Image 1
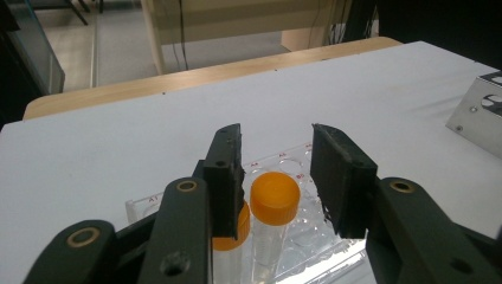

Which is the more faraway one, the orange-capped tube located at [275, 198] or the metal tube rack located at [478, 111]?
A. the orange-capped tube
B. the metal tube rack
B. the metal tube rack
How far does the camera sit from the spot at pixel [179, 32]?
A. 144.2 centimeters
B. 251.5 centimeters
A. 144.2 centimeters
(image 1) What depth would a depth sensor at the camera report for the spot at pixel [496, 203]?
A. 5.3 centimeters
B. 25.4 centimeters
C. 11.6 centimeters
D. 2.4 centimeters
B. 25.4 centimeters
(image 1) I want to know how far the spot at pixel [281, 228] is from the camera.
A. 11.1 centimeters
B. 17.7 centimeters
A. 11.1 centimeters
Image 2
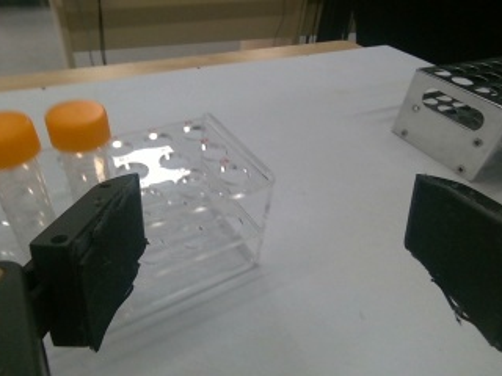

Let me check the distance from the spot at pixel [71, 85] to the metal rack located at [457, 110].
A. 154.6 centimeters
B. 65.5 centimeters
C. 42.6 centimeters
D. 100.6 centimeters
C. 42.6 centimeters
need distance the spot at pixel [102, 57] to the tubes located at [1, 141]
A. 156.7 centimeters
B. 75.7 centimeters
A. 156.7 centimeters
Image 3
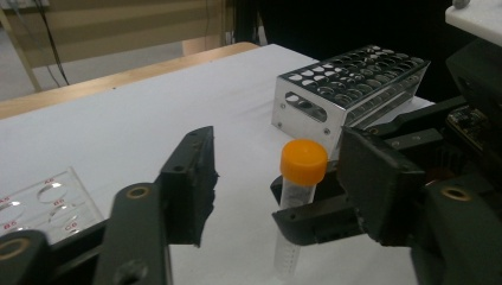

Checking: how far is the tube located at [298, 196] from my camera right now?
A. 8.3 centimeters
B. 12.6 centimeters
B. 12.6 centimeters
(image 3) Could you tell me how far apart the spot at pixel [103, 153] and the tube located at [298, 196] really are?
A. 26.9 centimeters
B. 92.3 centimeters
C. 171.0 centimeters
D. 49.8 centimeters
A. 26.9 centimeters
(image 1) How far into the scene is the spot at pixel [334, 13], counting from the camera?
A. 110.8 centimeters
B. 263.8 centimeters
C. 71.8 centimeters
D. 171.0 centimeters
D. 171.0 centimeters
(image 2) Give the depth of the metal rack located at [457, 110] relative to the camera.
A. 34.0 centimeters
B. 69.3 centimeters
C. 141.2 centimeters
A. 34.0 centimeters
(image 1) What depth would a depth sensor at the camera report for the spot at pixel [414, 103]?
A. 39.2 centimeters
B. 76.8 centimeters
A. 39.2 centimeters
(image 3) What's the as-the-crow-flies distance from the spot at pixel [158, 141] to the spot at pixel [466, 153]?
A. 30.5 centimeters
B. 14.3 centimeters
A. 30.5 centimeters
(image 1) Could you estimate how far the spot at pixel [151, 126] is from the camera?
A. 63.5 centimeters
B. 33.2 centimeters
B. 33.2 centimeters
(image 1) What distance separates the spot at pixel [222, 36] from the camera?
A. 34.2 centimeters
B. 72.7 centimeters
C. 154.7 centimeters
C. 154.7 centimeters
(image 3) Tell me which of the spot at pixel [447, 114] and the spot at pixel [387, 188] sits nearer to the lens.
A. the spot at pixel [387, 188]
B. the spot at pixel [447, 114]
A. the spot at pixel [387, 188]
